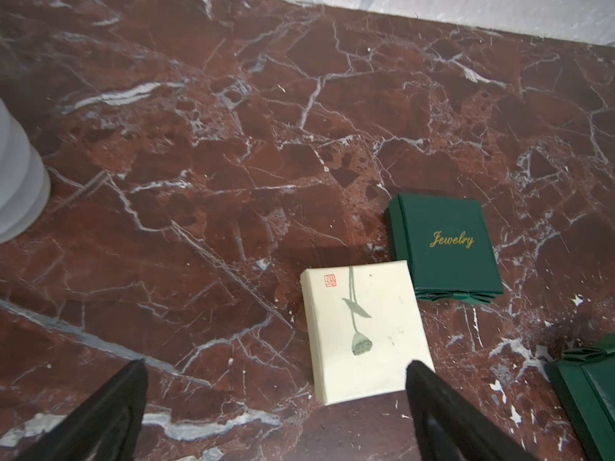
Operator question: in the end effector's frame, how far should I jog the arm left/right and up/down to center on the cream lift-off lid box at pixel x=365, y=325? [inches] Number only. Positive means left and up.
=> (-2.6, -2.4)
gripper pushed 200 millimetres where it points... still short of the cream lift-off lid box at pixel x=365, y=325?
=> No
